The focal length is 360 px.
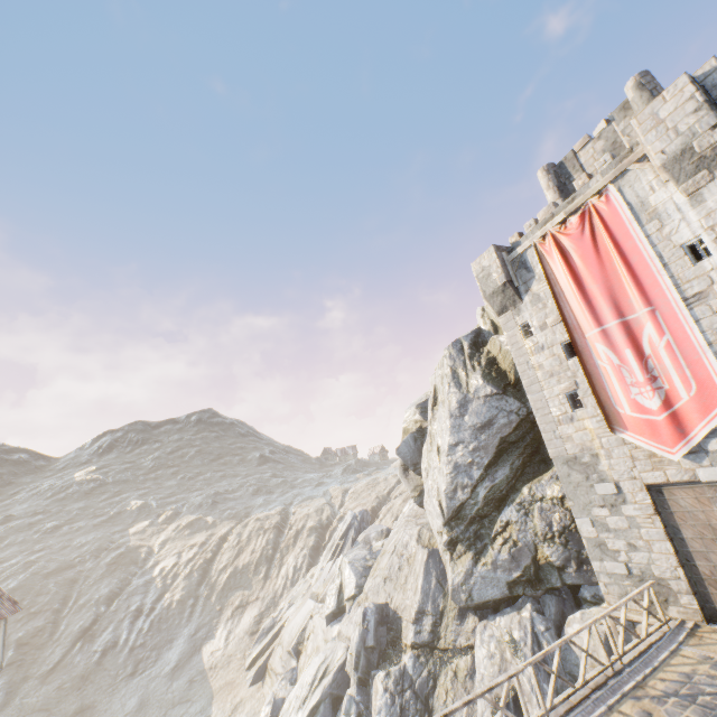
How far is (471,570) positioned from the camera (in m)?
18.2

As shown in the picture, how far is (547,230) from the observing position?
14.1 metres

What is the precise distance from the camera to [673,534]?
11289 mm

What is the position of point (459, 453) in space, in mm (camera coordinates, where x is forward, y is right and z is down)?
(19234, 5440, 5079)

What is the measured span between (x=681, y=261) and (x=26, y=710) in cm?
5594

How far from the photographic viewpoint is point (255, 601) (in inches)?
1650

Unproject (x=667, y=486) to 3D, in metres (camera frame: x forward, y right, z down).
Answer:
(11.39, 9.81, 4.08)

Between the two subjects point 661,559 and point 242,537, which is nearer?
point 661,559

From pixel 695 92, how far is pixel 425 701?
2685 cm

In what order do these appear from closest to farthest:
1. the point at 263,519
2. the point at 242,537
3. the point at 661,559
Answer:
the point at 661,559 < the point at 242,537 < the point at 263,519

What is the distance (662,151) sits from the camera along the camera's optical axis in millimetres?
10539

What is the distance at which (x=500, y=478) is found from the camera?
17.9 m

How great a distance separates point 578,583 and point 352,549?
72.2ft

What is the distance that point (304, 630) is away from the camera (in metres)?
30.7

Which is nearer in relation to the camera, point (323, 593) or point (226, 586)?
point (323, 593)

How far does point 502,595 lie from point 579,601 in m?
3.24

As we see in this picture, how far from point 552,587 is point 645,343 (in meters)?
11.8

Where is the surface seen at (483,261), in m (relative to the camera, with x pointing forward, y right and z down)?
(16.75, 5.84, -4.53)

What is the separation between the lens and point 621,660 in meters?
9.61

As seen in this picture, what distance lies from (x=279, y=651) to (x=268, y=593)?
11787mm

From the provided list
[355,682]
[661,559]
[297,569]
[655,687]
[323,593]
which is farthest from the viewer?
[297,569]

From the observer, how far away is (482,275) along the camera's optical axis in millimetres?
16844
